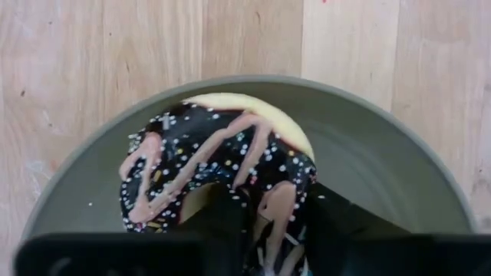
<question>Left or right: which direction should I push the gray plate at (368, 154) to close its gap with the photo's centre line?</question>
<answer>left</answer>
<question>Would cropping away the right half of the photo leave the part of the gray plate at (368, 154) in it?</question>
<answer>no</answer>
